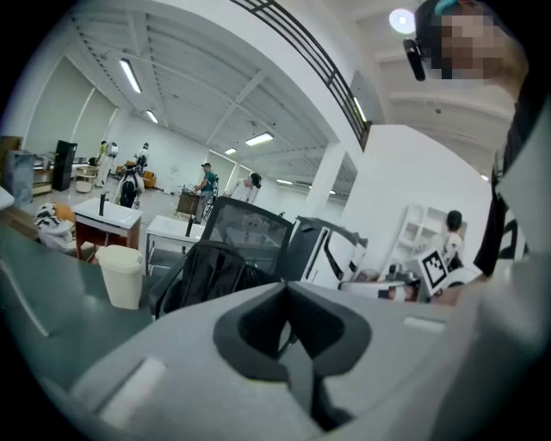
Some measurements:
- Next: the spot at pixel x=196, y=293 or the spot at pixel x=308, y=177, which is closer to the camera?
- Of the spot at pixel x=196, y=293 and the spot at pixel x=308, y=177, the camera is closer to the spot at pixel x=196, y=293.
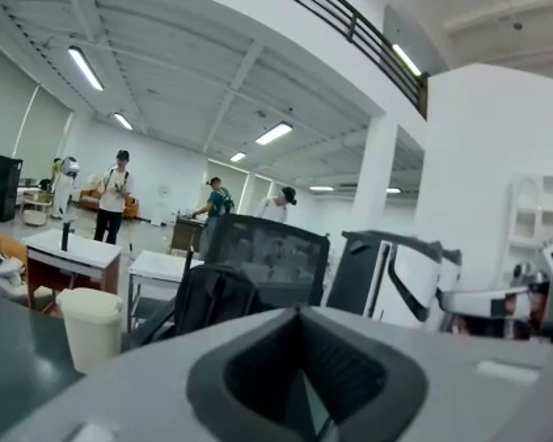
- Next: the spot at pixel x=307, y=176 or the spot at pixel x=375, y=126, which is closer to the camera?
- Of the spot at pixel x=307, y=176 and the spot at pixel x=375, y=126, the camera is closer to the spot at pixel x=375, y=126.
